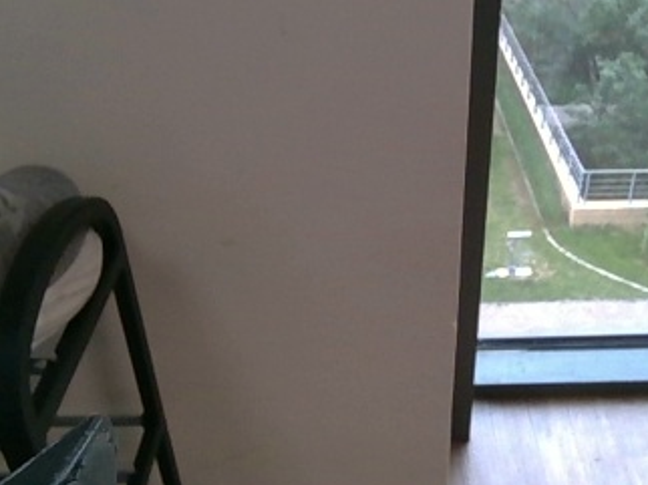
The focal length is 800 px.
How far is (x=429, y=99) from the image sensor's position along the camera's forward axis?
54.7 centimetres

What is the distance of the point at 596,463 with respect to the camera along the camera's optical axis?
105.5 cm

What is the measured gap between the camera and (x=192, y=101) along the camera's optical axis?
54.7cm

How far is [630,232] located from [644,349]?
0.768ft

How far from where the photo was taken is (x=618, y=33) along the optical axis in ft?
2.987

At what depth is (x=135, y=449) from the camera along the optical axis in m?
0.690

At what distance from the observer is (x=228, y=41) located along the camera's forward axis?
0.528m

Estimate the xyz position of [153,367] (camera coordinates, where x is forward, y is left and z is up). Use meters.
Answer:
(0.649, 0.135, -0.100)

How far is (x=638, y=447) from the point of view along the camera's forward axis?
3.533 feet

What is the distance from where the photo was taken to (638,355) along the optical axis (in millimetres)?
1204

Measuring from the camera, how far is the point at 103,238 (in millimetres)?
546

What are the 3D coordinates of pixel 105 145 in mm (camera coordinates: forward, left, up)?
(559, 147, 65)

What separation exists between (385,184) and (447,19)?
0.411 ft

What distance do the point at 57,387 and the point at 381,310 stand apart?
28.0 centimetres

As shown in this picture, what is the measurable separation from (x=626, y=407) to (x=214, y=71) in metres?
0.871

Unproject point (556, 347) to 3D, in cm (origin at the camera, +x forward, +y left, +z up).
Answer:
(120.4, -35.7, -16.1)

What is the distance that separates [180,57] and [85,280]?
15.6cm
